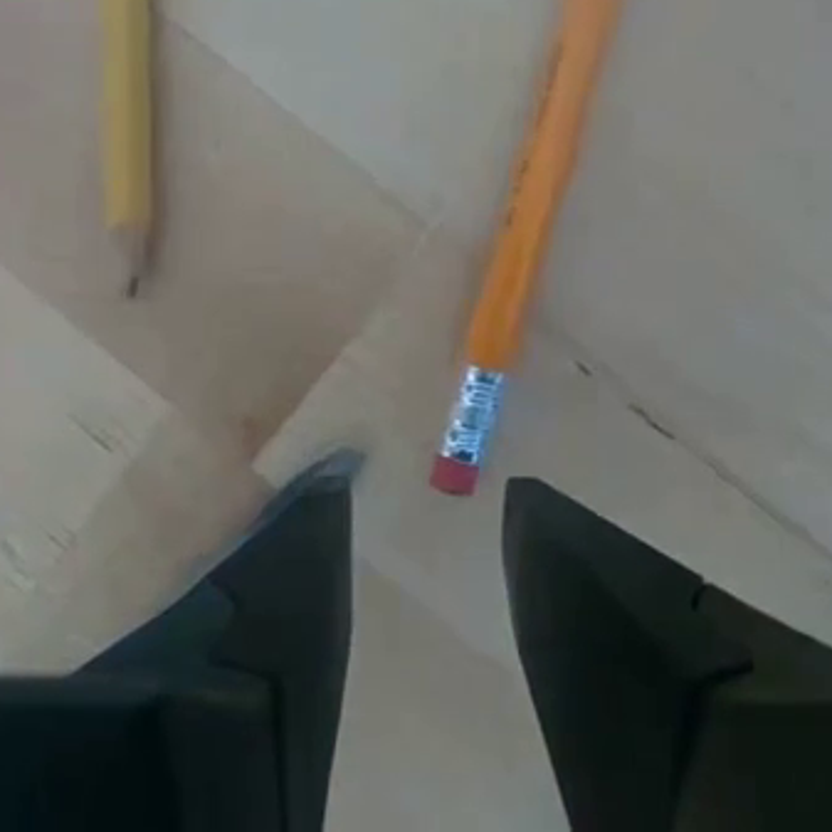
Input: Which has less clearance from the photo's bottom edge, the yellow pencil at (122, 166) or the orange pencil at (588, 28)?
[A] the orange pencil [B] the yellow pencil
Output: B
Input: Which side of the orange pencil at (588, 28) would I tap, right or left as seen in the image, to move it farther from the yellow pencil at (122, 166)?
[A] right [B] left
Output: B
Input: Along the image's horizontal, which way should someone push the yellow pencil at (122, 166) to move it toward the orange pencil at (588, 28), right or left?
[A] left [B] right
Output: B
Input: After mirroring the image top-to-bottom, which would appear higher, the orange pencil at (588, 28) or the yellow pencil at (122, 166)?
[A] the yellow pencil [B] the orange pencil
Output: A
